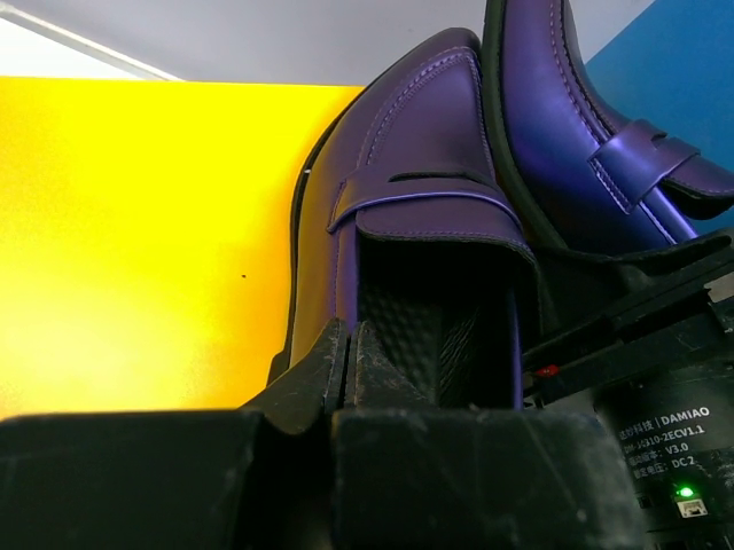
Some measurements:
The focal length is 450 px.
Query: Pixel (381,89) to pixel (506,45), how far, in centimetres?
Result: ~7.1 centimetres
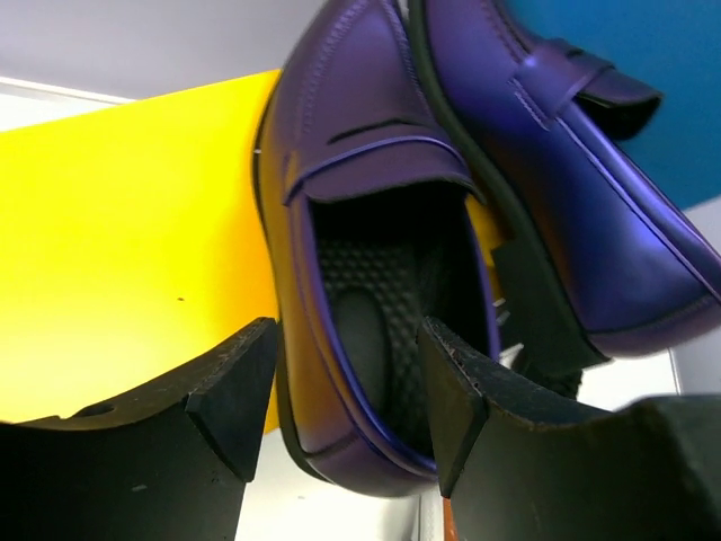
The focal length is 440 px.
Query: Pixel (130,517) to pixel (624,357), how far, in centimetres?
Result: ~23.5 centimetres
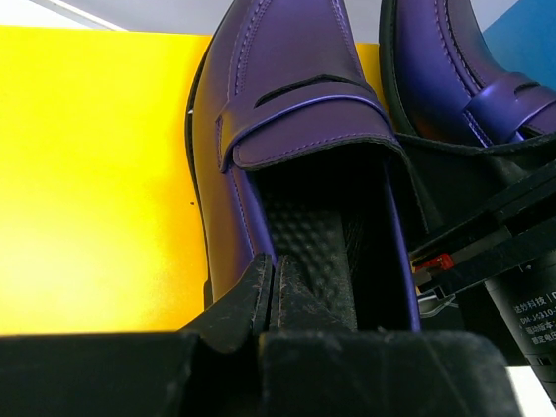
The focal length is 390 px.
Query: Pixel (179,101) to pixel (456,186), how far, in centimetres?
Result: ~16.9 centimetres
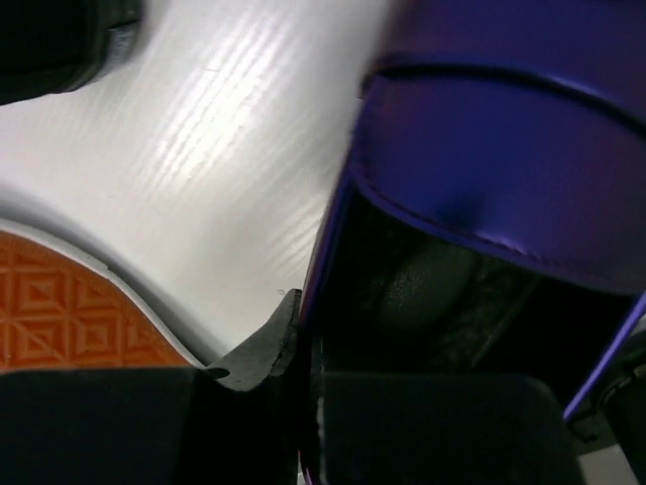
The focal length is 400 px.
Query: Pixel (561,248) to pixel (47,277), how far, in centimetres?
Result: ~21.6 centimetres
